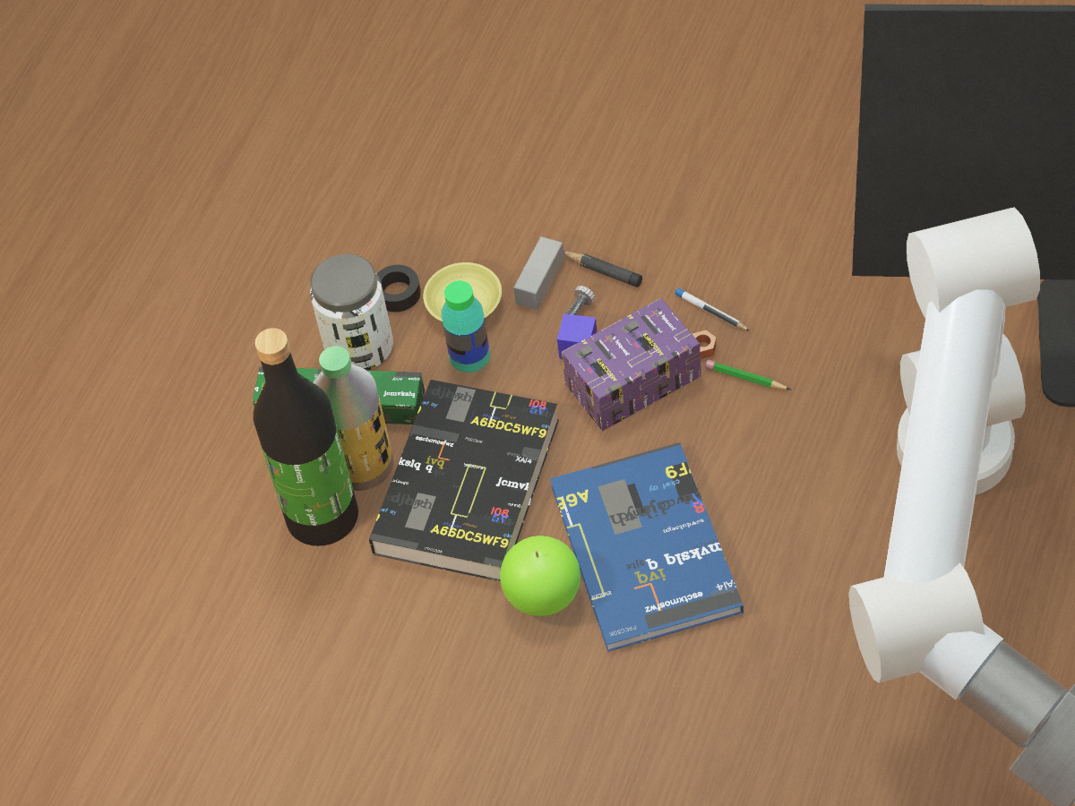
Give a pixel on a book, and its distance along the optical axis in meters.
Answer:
[465, 480], 2.361 meters

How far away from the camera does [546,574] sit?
224.3cm

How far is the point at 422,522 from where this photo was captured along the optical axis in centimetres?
233.6

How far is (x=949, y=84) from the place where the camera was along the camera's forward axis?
2.127 m

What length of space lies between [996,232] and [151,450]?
0.923 m

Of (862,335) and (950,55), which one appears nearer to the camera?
(950,55)

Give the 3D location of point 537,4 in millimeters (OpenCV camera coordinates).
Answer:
(-1, -482, 2788)

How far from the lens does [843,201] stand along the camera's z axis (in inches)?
101.23

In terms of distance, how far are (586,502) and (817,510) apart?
23.5 cm

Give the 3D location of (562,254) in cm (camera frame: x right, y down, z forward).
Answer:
(2.7, -16.3, 254.2)

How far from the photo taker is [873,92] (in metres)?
2.145

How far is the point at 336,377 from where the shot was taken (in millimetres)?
2269

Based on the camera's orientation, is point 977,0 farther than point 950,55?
Yes

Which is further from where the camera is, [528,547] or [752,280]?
[752,280]

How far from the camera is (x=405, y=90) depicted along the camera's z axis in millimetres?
2723

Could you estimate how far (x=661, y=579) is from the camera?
7.519 ft

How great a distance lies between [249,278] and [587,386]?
1.431 feet

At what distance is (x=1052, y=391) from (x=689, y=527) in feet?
1.342
